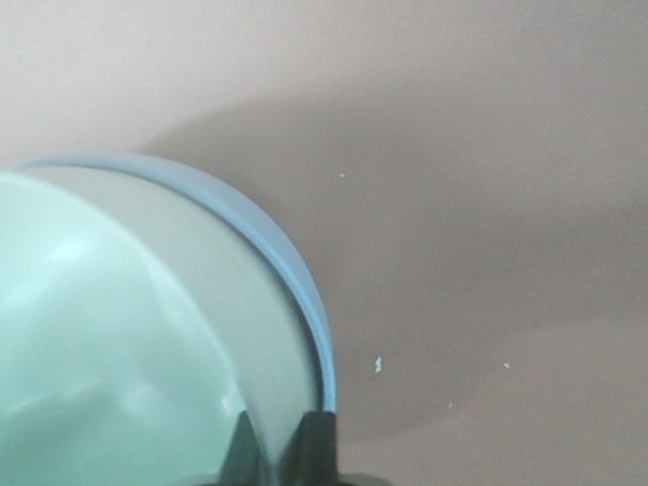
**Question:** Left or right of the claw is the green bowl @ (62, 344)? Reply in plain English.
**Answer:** That's left.

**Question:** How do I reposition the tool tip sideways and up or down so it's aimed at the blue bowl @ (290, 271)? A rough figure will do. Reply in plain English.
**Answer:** Move 0 centimetres to the right and 4 centimetres up.

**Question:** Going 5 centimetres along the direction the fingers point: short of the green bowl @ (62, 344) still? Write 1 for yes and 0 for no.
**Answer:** 0

